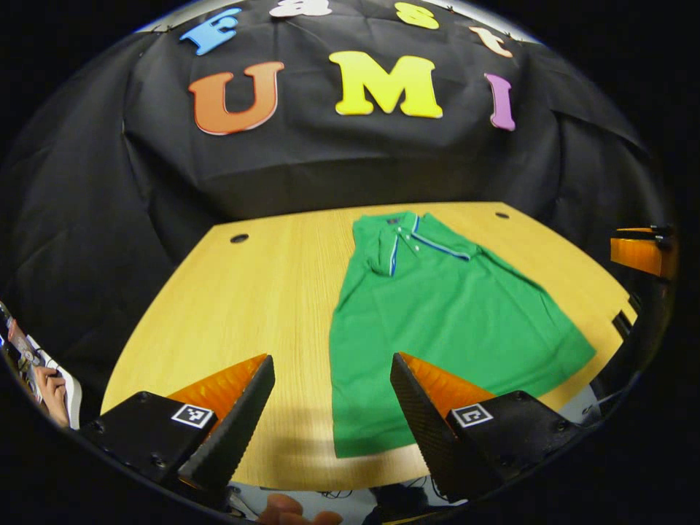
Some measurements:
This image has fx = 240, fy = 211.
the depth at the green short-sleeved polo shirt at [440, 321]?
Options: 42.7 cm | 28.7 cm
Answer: 28.7 cm
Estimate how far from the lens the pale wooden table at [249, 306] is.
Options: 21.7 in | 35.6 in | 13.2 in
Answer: 13.2 in
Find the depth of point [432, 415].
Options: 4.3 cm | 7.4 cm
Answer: 7.4 cm
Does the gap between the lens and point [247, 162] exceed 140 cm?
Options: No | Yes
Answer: No
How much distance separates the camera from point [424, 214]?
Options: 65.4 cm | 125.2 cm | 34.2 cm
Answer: 65.4 cm
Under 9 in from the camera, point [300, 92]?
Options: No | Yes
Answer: No
